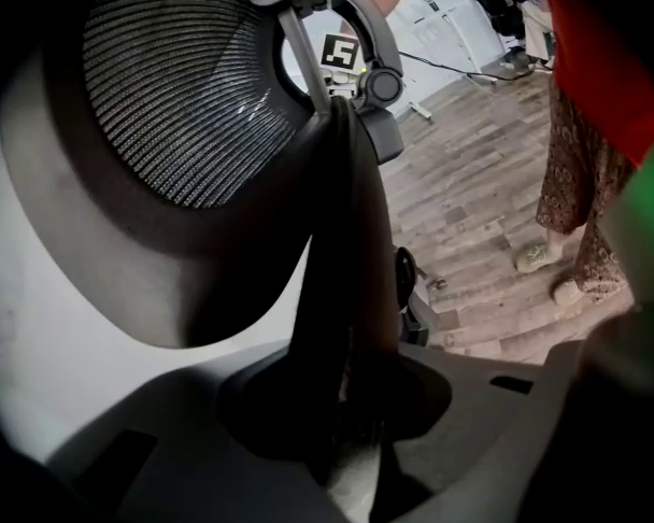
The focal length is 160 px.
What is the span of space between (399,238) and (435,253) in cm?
29.3

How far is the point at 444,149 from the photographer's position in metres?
0.991

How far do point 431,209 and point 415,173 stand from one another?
0.427 meters

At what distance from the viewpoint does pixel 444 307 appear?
0.743 meters

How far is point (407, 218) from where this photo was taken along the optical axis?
110.6cm

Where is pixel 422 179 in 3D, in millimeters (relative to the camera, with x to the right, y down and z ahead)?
(757, -661, 1097)

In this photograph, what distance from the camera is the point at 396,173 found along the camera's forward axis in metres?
1.334

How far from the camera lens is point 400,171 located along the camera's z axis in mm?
1299

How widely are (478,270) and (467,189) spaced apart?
548 mm

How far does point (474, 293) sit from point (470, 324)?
0.160 meters

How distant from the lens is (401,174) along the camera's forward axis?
1281mm

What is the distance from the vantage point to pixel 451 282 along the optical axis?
2.478ft

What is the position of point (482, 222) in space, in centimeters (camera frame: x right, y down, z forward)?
(88.2, -22.3, 68.9)

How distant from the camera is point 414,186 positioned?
3.719 ft

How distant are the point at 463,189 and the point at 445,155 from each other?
1.346 ft

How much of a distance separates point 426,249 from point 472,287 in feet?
1.201

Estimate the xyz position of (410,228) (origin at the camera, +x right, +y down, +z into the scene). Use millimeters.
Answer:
(592, -234, 1061)

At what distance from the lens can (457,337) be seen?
63.9 cm
